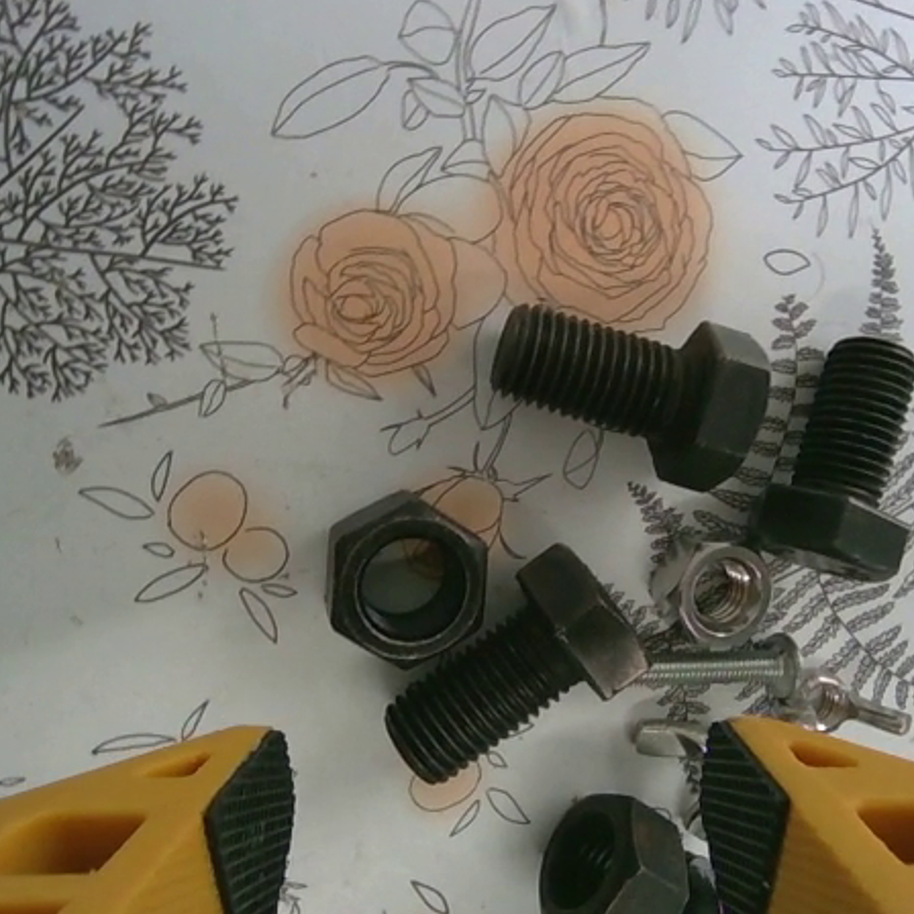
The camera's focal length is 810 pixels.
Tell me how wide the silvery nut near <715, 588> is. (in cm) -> It measures about 2.0 cm.
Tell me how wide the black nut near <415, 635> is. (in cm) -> It measures about 2.4 cm.
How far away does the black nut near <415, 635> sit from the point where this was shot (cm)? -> The black nut near <415, 635> sits about 12.3 cm away.
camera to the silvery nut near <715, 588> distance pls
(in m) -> It's roughly 0.146 m from the lens.
